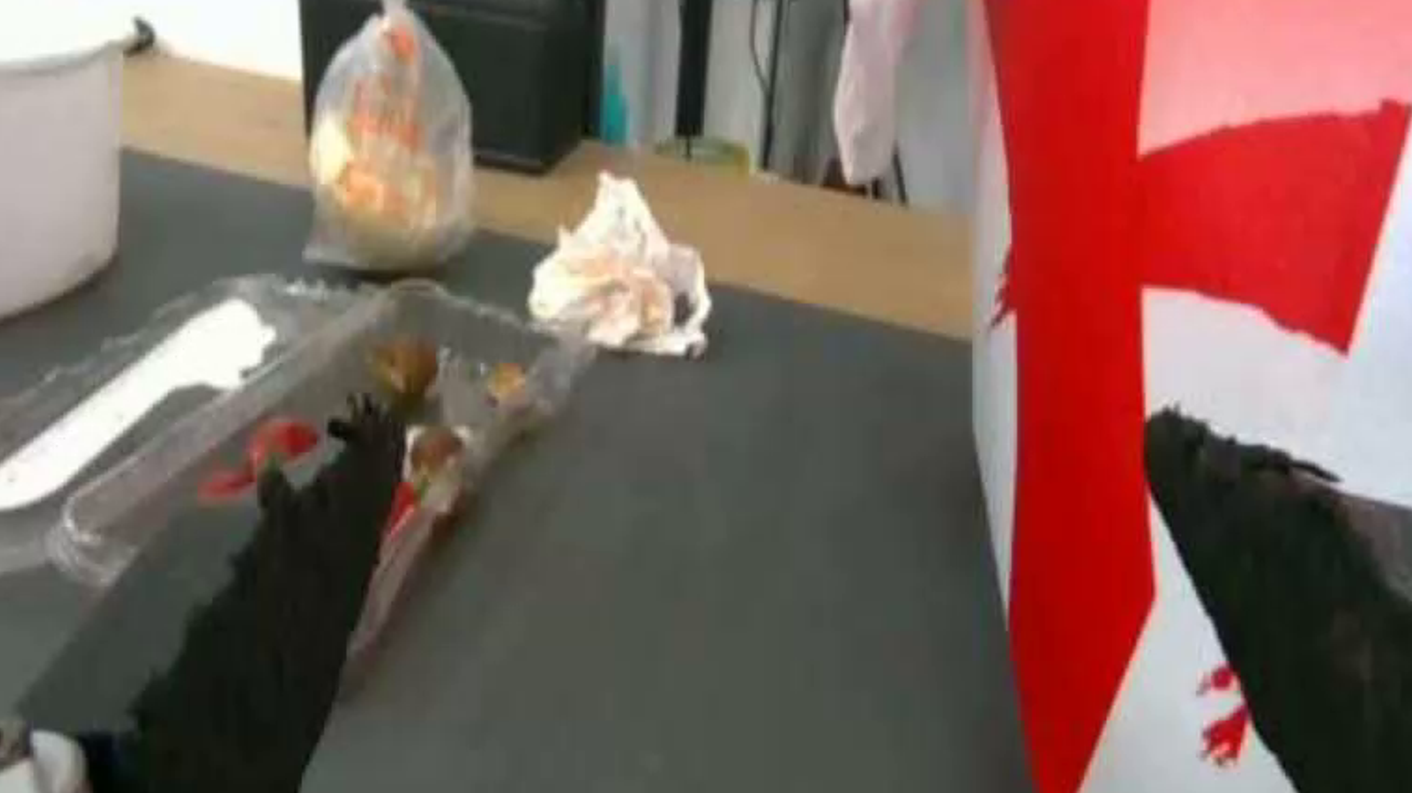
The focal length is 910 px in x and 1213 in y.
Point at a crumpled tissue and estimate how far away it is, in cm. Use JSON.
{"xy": [624, 274], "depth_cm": 48.4}
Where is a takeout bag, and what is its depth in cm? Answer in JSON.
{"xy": [1301, 142], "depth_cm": 16.2}
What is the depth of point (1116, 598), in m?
0.201
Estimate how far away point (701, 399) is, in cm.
45.3
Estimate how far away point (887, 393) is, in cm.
48.4
